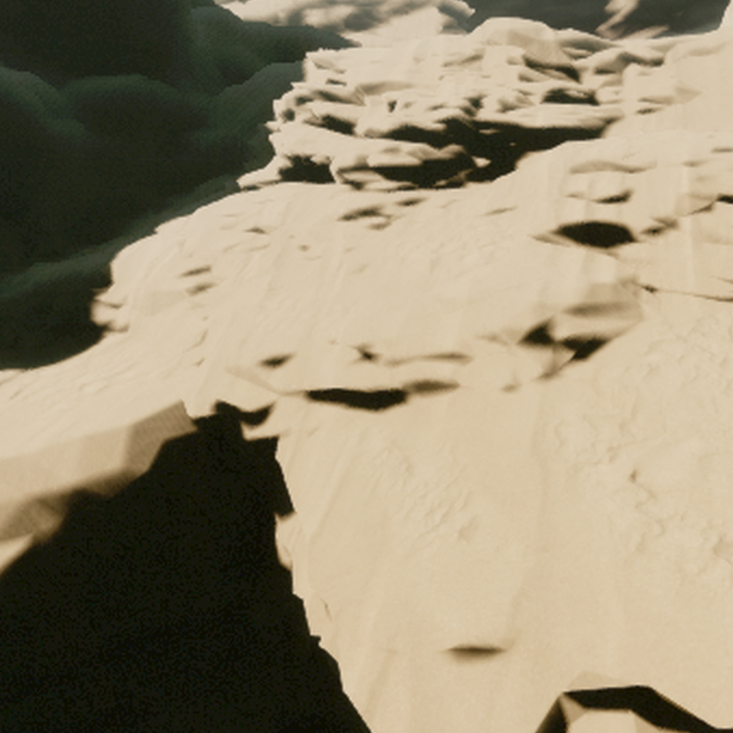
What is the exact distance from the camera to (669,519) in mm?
6061

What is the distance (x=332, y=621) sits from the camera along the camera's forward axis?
23.0 feet

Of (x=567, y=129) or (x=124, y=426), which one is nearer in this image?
(x=124, y=426)

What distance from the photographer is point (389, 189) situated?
14812 mm

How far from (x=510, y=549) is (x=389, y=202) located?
9545mm

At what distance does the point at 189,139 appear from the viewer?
2398 centimetres

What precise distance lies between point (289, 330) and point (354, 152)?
19.2ft

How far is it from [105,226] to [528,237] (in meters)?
13.6

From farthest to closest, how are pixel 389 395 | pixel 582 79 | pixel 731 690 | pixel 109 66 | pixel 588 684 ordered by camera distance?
pixel 109 66 > pixel 582 79 > pixel 389 395 > pixel 588 684 > pixel 731 690

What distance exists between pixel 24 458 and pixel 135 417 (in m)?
1.61

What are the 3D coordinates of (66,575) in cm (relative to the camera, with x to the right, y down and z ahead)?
(-418, 289, 993)

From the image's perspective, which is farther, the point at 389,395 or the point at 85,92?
the point at 85,92

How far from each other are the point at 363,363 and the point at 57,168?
13.4m

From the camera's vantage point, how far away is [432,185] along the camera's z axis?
1498cm

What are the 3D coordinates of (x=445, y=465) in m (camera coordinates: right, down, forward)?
(0.94, 1.14, 8.24)

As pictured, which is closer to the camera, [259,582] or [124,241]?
[259,582]

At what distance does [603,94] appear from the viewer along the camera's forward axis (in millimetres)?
16013

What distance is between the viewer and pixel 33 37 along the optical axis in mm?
26128

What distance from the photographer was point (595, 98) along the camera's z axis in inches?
632

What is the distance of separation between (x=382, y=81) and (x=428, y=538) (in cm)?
1396

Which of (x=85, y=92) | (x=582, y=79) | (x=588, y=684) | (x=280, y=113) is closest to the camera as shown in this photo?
(x=588, y=684)

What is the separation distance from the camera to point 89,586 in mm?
10064

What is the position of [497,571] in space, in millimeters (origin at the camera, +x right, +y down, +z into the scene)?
(1163, 1789, 6196)
